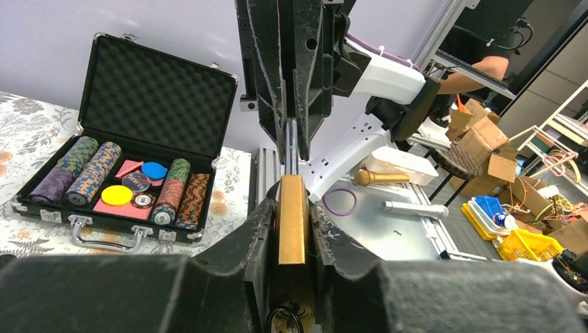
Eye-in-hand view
Operator: Are my fingertips within 0.9 in of the padlock at (x=292, y=219)? True or false?
Robot: False.
